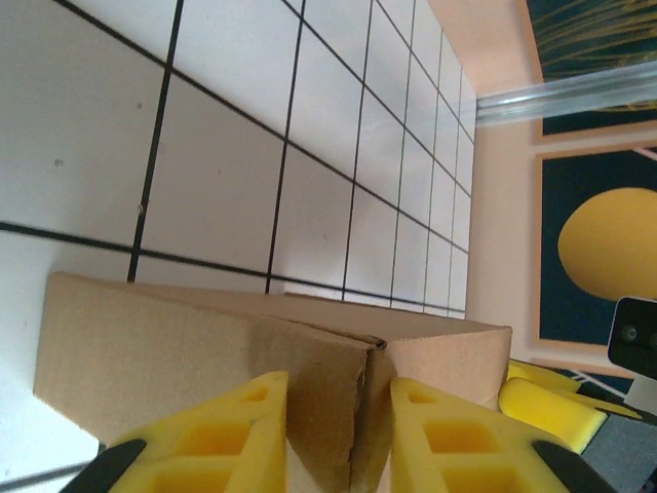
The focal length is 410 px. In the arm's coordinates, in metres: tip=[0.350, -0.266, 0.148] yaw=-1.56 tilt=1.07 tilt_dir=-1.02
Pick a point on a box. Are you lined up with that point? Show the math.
Box: at (133, 353)
Where the gripper would land, going straight down: (137, 351)
Error right in the image ≈ -0.004 m
Error up in the image ≈ 0.001 m
Image right, in the arm's axes = (cos(yaw), sin(yaw)) = (cos(-1.56), sin(-1.56)) = (0.011, -1.000)
Image up, in the arm's axes = (-sin(yaw), cos(yaw)) = (1.000, 0.011)
Move = error right · image right + error up · image up = -0.004 · (0.011, -1.000) + 0.001 · (1.000, 0.011) = (0.001, 0.004) m
Goal = tip + move = (0.350, -0.266) + (0.001, 0.004) = (0.351, -0.262) m
Length of the move = √(0.001² + 0.004²) = 0.004 m
Lined up (within 0.02 m)? 0.004 < 0.02, so yes
